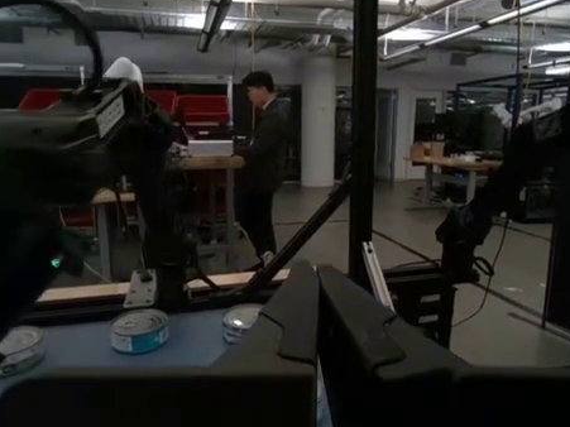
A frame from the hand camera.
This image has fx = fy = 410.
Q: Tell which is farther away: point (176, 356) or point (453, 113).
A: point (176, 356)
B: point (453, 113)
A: B
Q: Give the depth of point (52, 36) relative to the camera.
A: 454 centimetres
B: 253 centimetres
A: A
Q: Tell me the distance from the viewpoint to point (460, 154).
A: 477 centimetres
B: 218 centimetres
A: A
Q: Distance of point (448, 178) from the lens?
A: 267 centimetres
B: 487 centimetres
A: B
